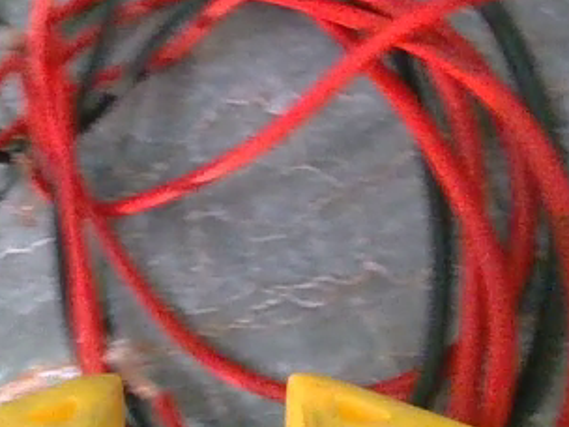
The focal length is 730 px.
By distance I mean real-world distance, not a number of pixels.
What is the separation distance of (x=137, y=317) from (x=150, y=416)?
1.9 cm

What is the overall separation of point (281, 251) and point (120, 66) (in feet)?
0.183

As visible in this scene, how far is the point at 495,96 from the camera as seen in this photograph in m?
0.098

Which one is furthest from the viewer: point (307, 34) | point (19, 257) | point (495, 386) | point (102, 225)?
point (19, 257)

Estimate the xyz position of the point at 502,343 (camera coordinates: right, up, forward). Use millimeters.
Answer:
(28, -16, 99)

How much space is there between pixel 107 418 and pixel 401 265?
2.06 inches

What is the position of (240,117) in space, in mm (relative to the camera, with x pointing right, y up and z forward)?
(-8, 18, 134)

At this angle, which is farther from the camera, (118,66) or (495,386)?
(118,66)

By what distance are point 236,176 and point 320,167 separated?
0.70 inches

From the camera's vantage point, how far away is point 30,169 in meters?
0.165

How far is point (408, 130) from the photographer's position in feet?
0.378

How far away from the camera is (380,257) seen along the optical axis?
11.6 centimetres

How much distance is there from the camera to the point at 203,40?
5.56 inches

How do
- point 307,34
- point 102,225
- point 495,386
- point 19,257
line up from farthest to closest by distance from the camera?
point 19,257, point 102,225, point 307,34, point 495,386

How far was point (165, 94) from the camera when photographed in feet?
0.478

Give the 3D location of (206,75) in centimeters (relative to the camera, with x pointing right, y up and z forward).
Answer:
(-1.5, 2.7, 14.0)

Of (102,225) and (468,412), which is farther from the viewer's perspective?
(102,225)

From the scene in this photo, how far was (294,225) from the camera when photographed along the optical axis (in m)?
0.126

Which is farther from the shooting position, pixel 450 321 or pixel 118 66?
pixel 118 66

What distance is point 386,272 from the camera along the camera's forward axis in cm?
11.6

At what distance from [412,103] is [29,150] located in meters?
0.096

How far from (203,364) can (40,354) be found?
4.9cm

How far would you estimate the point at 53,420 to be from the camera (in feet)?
0.257
